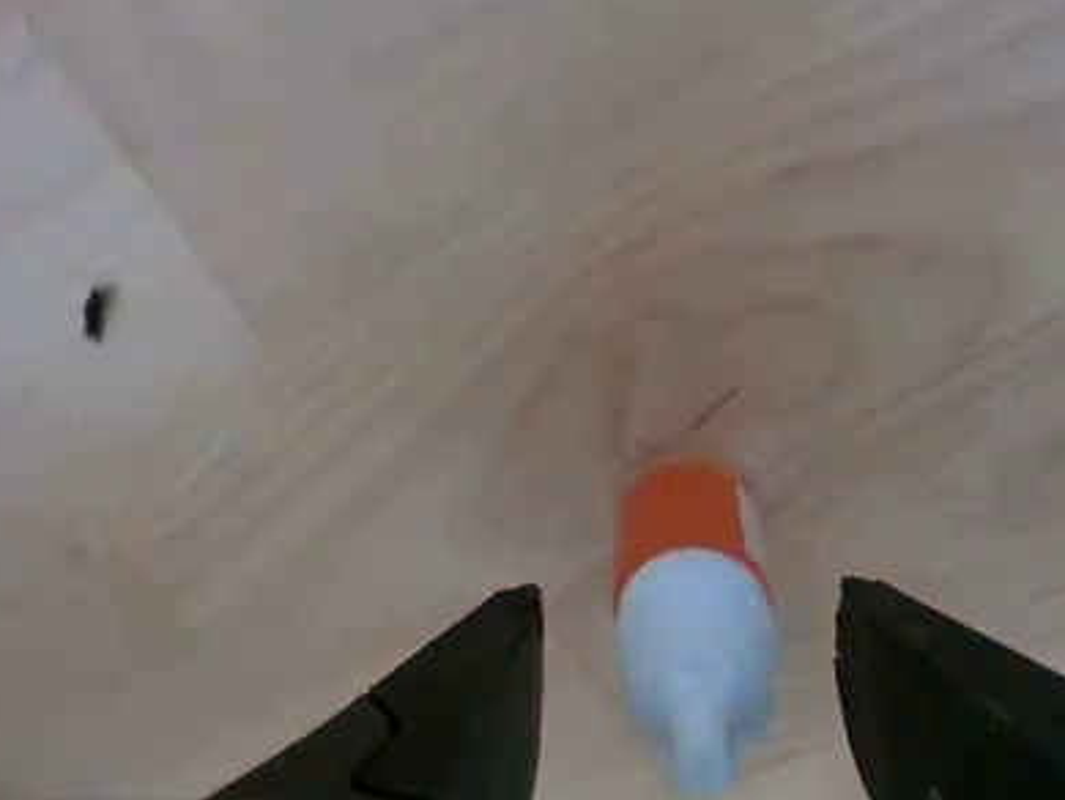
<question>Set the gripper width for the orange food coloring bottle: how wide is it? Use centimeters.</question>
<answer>1.7</answer>
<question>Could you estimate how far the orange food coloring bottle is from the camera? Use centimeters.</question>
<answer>9.6</answer>
